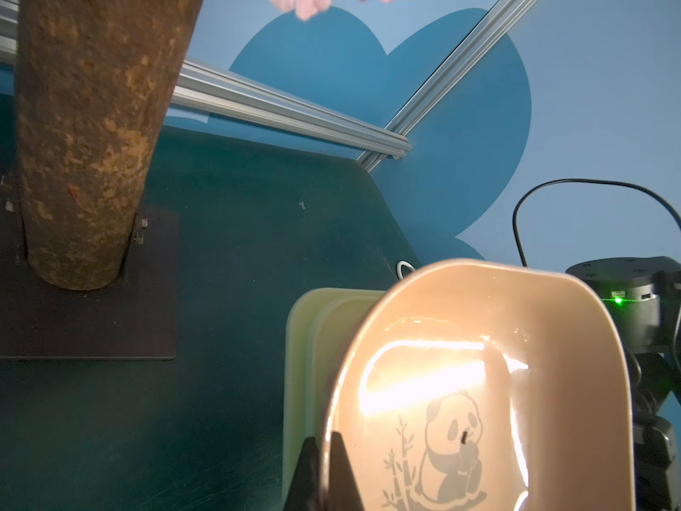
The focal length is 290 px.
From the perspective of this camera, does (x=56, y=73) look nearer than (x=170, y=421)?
Yes

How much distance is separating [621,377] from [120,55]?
0.240 metres

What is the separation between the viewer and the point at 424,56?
51.6 cm

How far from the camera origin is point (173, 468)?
181mm

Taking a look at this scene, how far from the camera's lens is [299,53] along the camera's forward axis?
0.367 metres

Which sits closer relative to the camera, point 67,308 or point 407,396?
point 407,396

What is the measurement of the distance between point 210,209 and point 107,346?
163 millimetres

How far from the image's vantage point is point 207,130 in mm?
364

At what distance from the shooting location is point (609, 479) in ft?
0.440

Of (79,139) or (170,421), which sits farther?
(170,421)

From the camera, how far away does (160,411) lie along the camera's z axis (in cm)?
19.2

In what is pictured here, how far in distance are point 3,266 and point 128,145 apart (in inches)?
5.64

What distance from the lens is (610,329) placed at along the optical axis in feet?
0.448

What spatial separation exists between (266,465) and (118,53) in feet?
0.850

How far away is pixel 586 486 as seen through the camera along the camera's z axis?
0.459 ft

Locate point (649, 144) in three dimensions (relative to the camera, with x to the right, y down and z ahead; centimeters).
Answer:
(44.3, -14.9, 45.9)

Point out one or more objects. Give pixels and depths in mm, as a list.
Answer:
- black base plate [50, 319]: 174 mm

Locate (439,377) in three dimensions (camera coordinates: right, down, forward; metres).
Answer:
(0.049, 0.058, 0.144)
